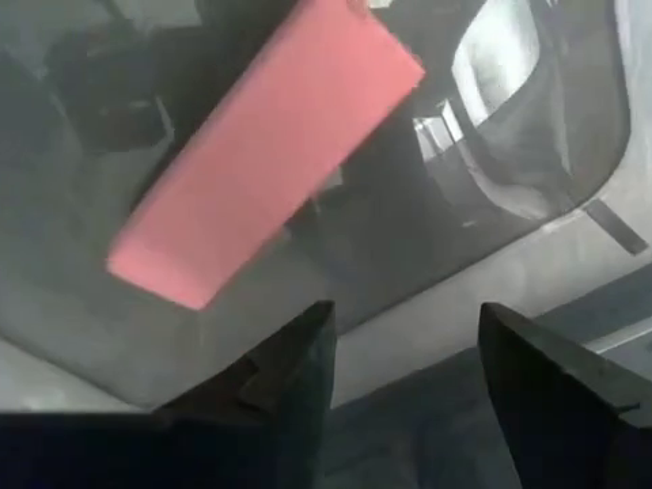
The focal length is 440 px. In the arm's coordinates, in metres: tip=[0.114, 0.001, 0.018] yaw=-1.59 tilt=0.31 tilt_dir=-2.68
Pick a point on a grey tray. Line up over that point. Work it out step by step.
Grey tray: at (474, 254)
Going straight down, the gripper lands at: (390, 250)
Gap right in the picture ≈ 0.028 m
Gap up in the picture ≈ -0.006 m
Picture right, in the arm's axes = (cos(yaw), sin(yaw)) = (cos(-1.59), sin(-1.59)) = (-0.019, -1.000)
Picture up, in the arm's axes = (-sin(yaw), cos(yaw)) = (1.000, -0.019)
Move = gap right × picture right + gap up × picture up = 0.028 × (-0.019, -1.000) + (-0.006) × (1.000, -0.019) = (-0.007, -0.028) m
Target = tip + move = (0.114, 0.001) + (-0.007, -0.028) = (0.107, -0.027) m
Length of the move = √((-0.007)² + (-0.028)²) = 0.029 m
Lined up to begin with (within 0.02 m)? 0.029 ≥ 0.02, so no
